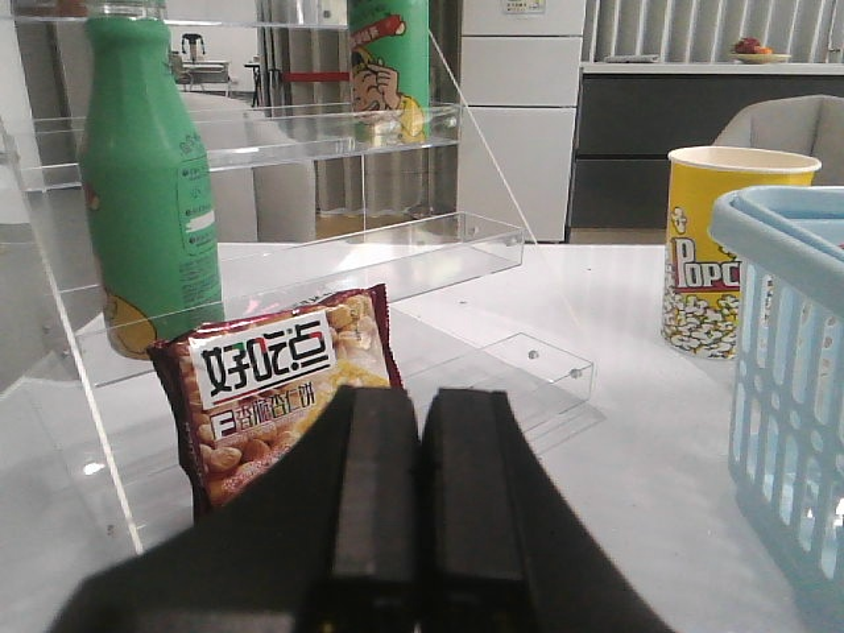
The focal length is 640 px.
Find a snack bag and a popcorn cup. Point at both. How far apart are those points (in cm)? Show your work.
Snack bag: pixel (247, 383), depth ≈ 34.7 cm
Popcorn cup: pixel (702, 271), depth ≈ 57.0 cm
Offset across the image ≈ 34.5 cm
Depth offset = 57.0 - 34.7 = 22.3 cm
Distance = √(offset across the image² + depth offset²) = √(34.5² + 22.3²) = 41.1 cm
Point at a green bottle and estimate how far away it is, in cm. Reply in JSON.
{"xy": [141, 157], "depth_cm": 33.2}
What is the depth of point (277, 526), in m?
0.07
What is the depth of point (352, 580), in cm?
6.9
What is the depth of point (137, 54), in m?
0.33
